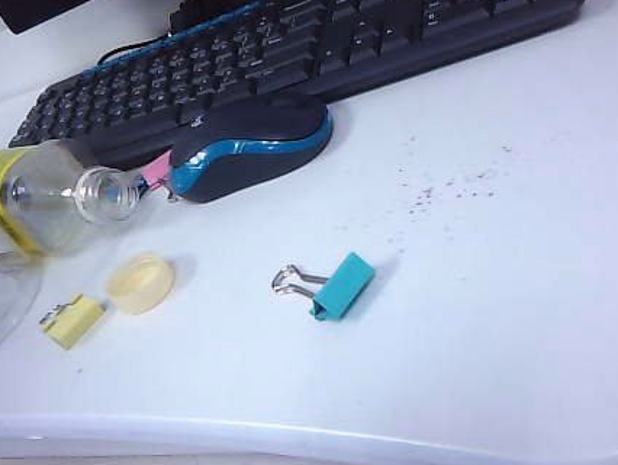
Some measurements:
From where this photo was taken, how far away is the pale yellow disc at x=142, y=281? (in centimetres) Approx. 31.9 centimetres.
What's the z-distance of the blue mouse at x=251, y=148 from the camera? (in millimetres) Approx. 342 millimetres.
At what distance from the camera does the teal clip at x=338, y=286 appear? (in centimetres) Approx. 24.6 centimetres.
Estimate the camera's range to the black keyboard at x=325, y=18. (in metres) Approx. 0.425 metres.
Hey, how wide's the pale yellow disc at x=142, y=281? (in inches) Approx. 1.3 inches.
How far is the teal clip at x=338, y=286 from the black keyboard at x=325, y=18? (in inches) Approx. 9.3 inches.
